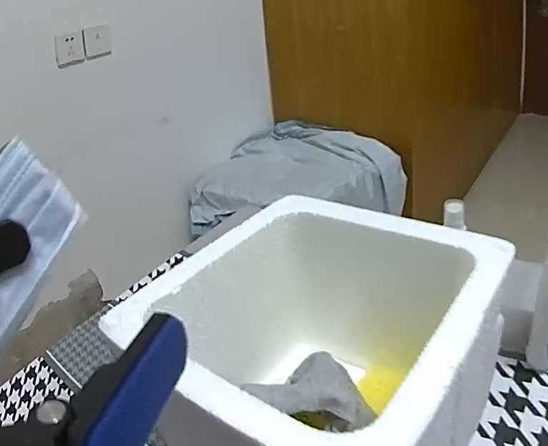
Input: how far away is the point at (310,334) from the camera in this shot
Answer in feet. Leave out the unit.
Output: 1.2
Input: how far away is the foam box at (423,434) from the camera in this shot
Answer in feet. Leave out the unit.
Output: 0.5
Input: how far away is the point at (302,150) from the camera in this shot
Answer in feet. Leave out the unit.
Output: 5.0
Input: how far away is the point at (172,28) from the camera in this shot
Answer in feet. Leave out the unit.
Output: 4.1
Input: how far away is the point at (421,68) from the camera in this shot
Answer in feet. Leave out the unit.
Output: 4.5
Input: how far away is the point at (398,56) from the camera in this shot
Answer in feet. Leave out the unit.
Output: 4.2
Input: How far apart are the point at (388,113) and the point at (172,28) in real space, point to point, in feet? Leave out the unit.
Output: 2.5
